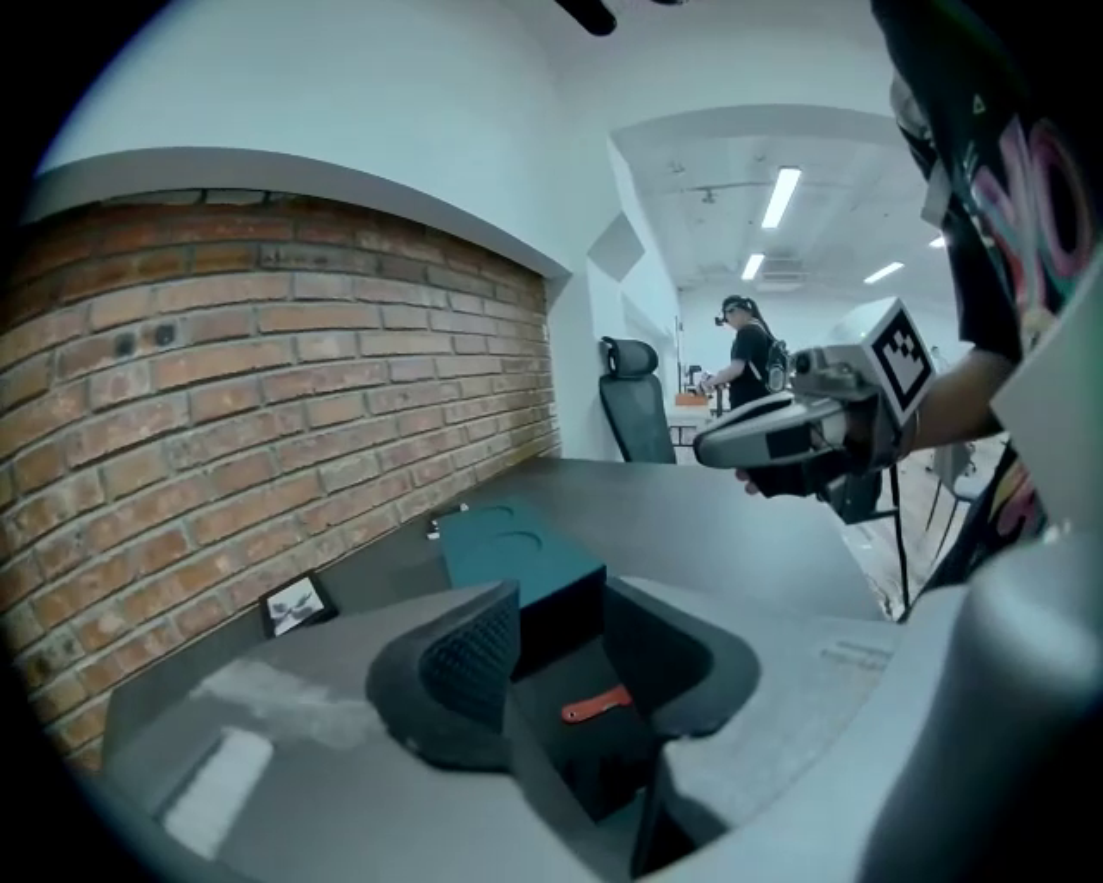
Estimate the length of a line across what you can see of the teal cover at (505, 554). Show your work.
Real size ≈ 14.6 cm
Edge pixels: (449, 570), (569, 538)
Size in pixels = √((569 - 449)² + (570 - 538)²) = 124 px
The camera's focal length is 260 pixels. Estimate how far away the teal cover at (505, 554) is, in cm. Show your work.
Depth = focal length × real size / size in pixels = 260 × 14.6 / 124 = 30.6 cm
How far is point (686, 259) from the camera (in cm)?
319.1
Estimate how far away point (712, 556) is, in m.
0.337
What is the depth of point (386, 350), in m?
0.453
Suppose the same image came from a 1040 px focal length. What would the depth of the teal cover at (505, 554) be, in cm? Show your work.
Depth = focal length × real size / size in pixels = 1040 × 14.6 / 124 = 122.5 cm
